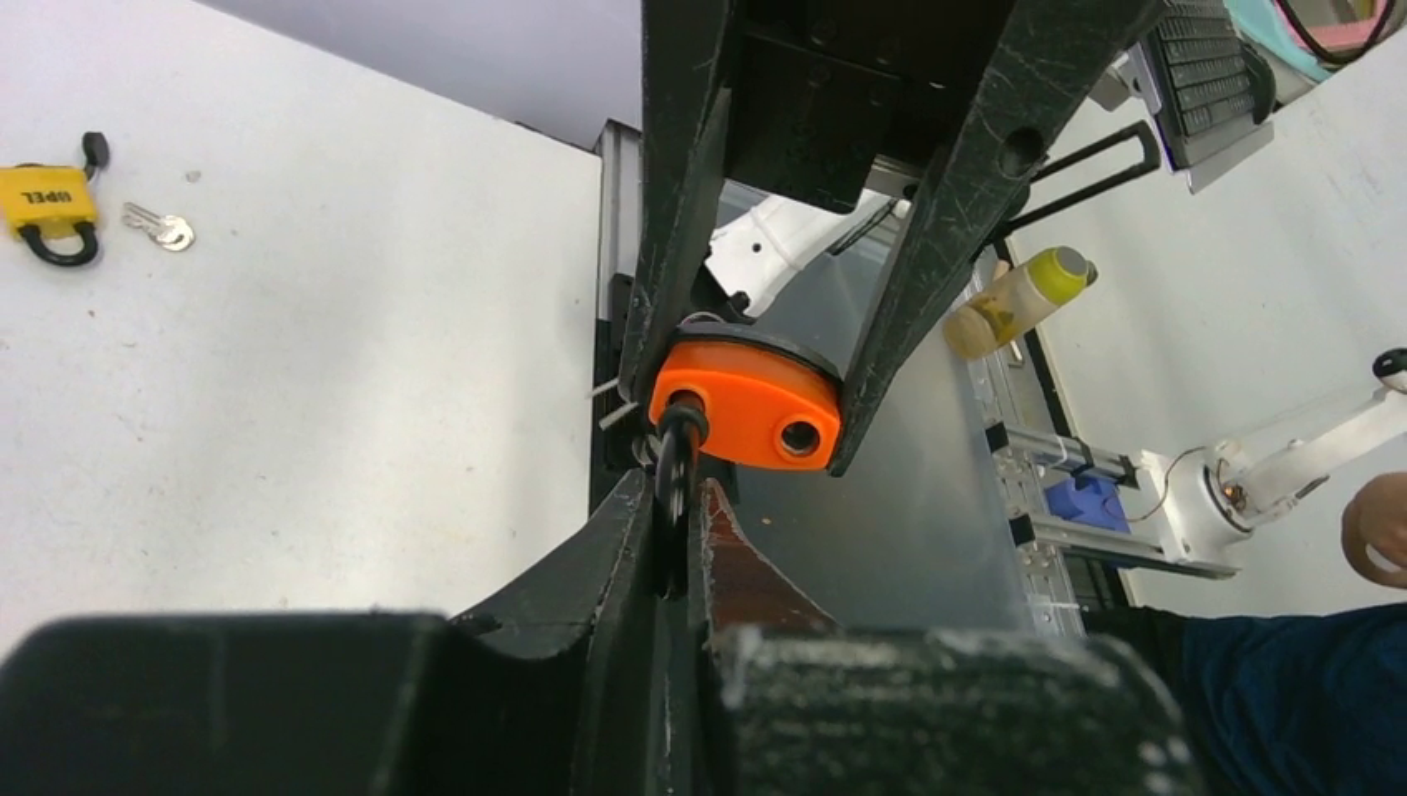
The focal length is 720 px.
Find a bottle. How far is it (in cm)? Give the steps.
Location: (1052, 277)
Endpoints: (951, 348), (1081, 256)
Size in the image = sqrt((1081 - 951)**2 + (348 - 256)**2) = 159 px
Physical size ~ 18.6 cm
Depth = focal length * physical size / size in the image = 720 * 18.6 / 159 = 84.2 cm
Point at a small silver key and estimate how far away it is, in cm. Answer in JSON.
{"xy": [168, 231], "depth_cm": 48.9}
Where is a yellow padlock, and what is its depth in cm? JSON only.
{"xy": [45, 203], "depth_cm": 43.8}
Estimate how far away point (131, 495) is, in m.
0.41
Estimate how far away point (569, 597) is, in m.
0.08
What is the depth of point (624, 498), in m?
0.13
